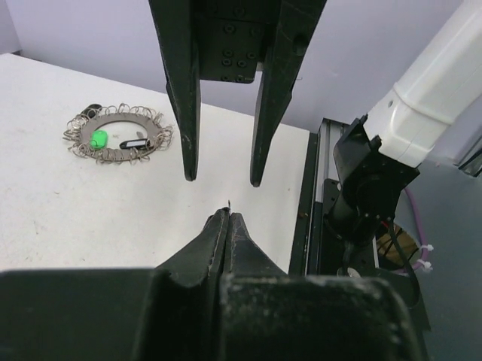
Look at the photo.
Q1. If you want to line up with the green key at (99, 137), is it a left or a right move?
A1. left

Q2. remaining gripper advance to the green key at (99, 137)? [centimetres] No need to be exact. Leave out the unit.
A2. 27

